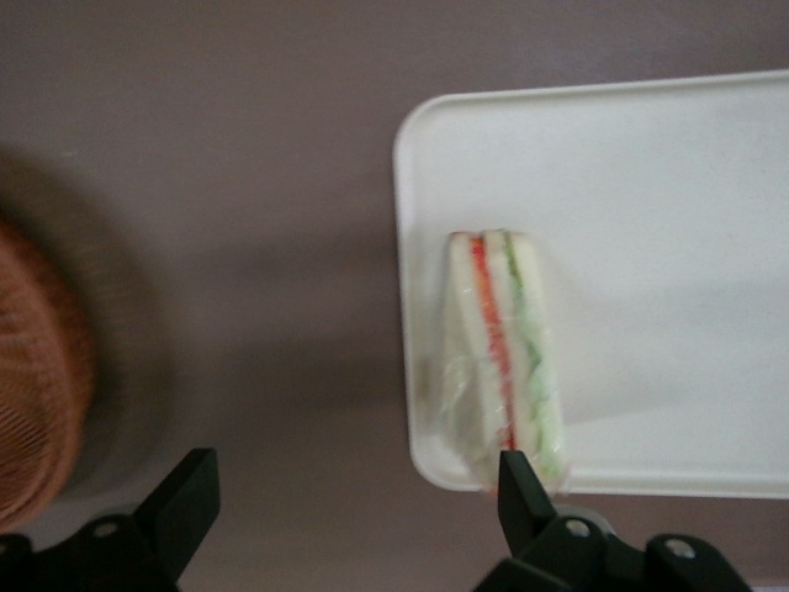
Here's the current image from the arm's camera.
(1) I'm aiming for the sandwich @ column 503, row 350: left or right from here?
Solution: Right
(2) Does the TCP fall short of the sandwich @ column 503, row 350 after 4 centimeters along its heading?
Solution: Yes
